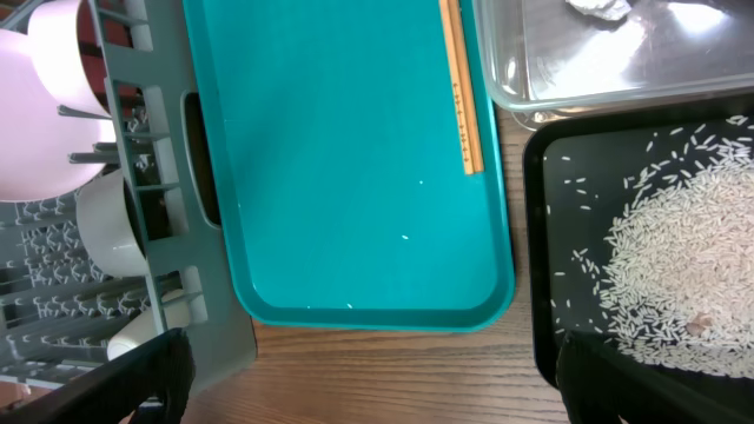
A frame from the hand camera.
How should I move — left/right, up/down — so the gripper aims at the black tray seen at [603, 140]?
right by 15.8 cm and up by 0.6 cm

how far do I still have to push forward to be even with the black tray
approx. 18.9 cm

